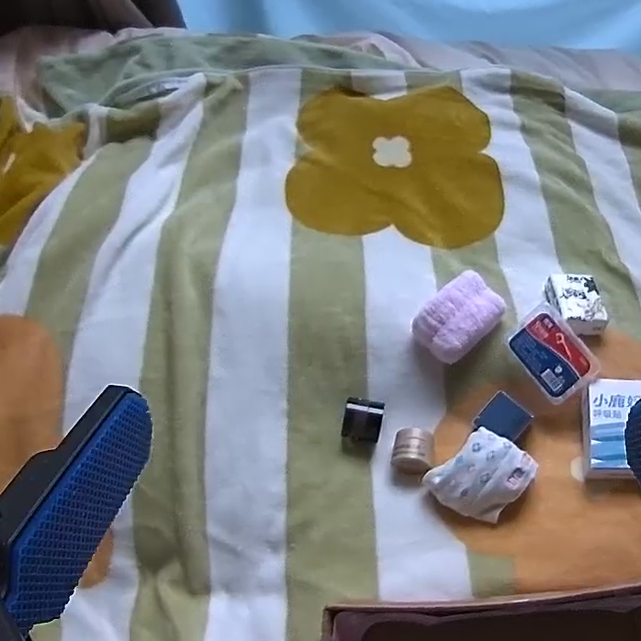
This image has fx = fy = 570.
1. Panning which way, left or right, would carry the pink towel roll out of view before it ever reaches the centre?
Left.
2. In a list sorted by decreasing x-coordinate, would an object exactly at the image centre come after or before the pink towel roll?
After.
